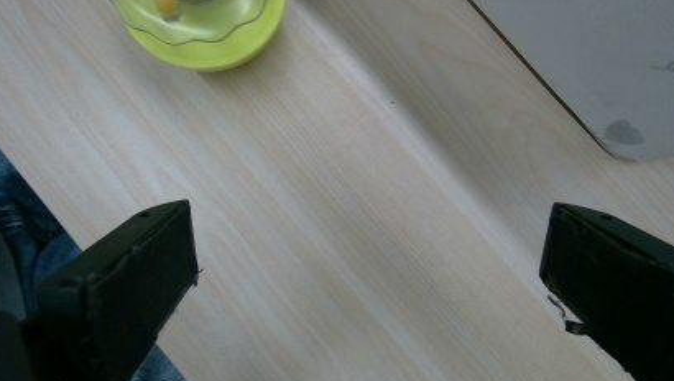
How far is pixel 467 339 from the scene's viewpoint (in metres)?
0.210

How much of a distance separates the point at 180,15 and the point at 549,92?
0.707 feet

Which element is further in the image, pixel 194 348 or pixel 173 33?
pixel 194 348

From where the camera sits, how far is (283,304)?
210 millimetres

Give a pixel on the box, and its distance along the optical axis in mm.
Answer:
(595,68), 182 mm

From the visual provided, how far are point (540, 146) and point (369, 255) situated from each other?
12.5 cm

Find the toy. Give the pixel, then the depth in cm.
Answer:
(201, 27), 17.0 cm

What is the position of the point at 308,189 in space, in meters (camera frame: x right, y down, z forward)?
(-0.017, -0.001, 0.215)

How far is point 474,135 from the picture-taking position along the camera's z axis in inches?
8.66

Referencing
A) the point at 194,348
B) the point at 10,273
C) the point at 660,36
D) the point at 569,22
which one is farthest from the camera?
the point at 10,273

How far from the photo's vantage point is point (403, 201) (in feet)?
0.709

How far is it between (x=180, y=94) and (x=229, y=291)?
4.86 inches

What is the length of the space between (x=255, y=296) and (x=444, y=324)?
0.370 feet

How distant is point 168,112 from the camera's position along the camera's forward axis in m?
0.218

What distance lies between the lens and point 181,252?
0.271 feet

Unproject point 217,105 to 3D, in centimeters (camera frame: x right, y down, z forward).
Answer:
(-7.3, -5.2, 21.8)

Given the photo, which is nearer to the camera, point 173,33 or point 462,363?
point 173,33

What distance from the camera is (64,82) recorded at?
0.218 metres

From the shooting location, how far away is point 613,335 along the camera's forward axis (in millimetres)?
70
